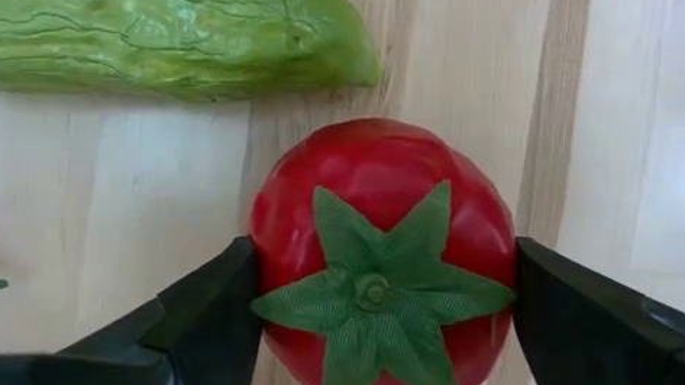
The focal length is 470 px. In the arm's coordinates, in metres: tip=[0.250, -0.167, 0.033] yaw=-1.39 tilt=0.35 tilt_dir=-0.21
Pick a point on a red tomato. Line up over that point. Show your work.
Red tomato: at (381, 264)
Where the gripper would land: (386, 263)
Offset right in the picture ≈ -0.005 m
Offset up in the picture ≈ 0.004 m
Picture right, in the arm's axes = (cos(yaw), sin(yaw)) = (cos(-1.39), sin(-1.39)) = (0.180, -0.984)
Picture up, in the arm's axes = (-sin(yaw), cos(yaw)) = (0.984, 0.180)
Move = offset right * picture right + offset up * picture up = -0.005 * (0.180, -0.984) + 0.004 * (0.984, 0.180) = (0.003, 0.006) m
New position = tip + move = (0.250, -0.167) + (0.003, 0.006) = (0.253, -0.161) m
Length of the move = sqrt(0.003^2 + 0.006^2) = 0.007 m
Already lined up (within 0.02 m)? 0.007 < 0.02, so yes
